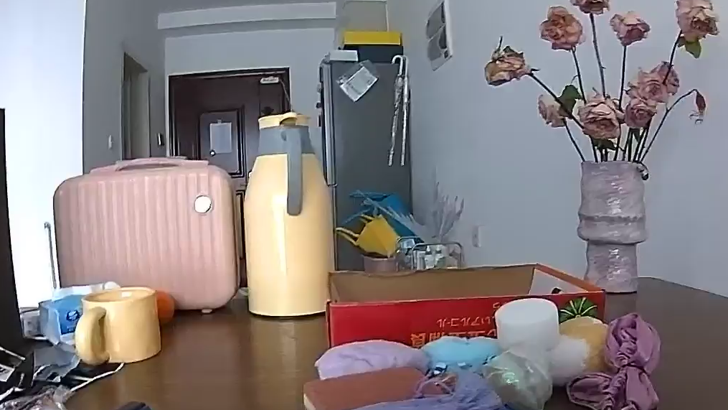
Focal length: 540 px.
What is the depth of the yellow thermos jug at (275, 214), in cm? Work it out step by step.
Actual size ≈ 13.7 cm
Opposite edges: (244, 216), (332, 212)
Size in pixels = √((332 - 244)² + (216 - 212)²) = 88 px
Depth = focal length · actual size / size in pixels = 540 · 13.7 / 88 = 84.1 cm
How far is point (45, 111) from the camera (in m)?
2.72
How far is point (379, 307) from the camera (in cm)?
57.0
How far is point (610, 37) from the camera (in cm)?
110.8
